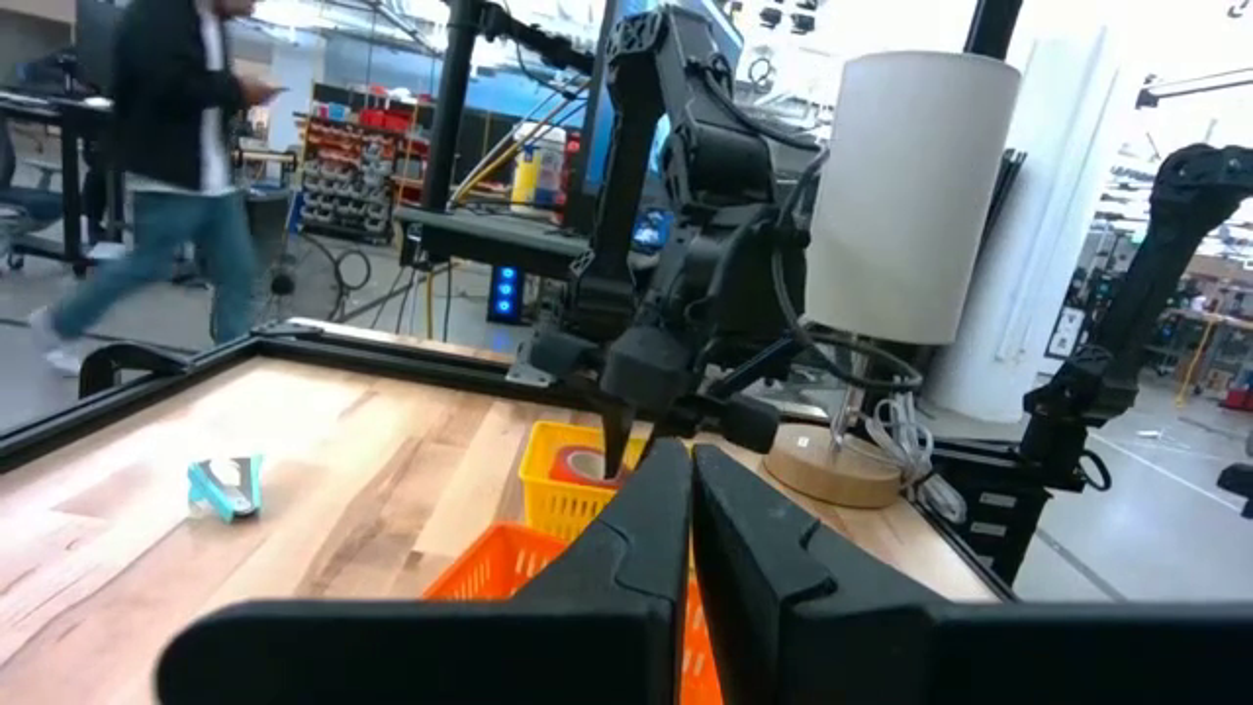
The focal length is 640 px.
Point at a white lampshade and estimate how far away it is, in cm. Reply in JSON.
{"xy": [925, 106], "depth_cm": 54.4}
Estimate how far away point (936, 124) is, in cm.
54.5
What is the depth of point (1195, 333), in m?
4.41
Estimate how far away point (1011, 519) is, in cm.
77.9
